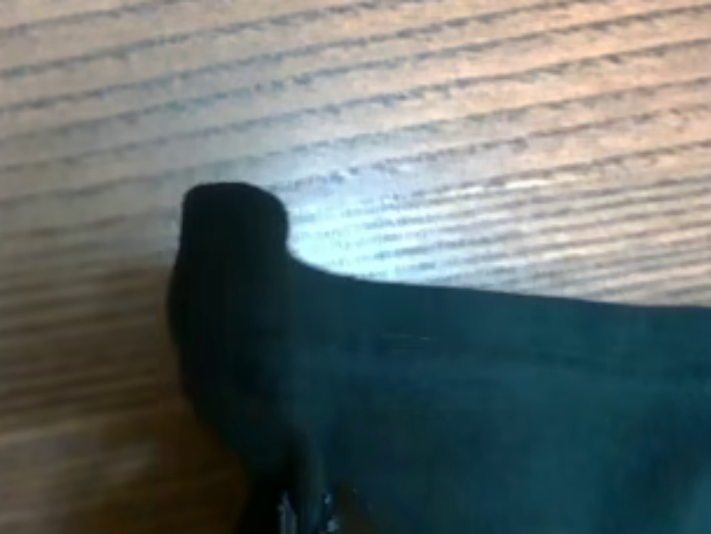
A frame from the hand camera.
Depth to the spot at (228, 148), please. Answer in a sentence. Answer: The spot at (228, 148) lies at roughly 14.7 centimetres from the camera.
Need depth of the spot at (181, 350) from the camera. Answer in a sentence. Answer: Seen from the camera, the spot at (181, 350) lies at a depth of 14.0 centimetres.
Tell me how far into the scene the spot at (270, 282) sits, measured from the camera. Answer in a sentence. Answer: Along the camera's viewing axis, the spot at (270, 282) is 13.9 centimetres out.
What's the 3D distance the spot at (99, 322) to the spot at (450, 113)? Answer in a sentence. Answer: The spot at (99, 322) and the spot at (450, 113) sit about 8.2 centimetres from each other.
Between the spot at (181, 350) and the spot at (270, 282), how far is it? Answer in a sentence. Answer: A straight line from the spot at (270, 282) to the spot at (181, 350) would be 2.1 centimetres long.
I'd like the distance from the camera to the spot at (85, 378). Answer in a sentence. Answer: Along the camera's viewing axis, the spot at (85, 378) is 13.8 centimetres out.
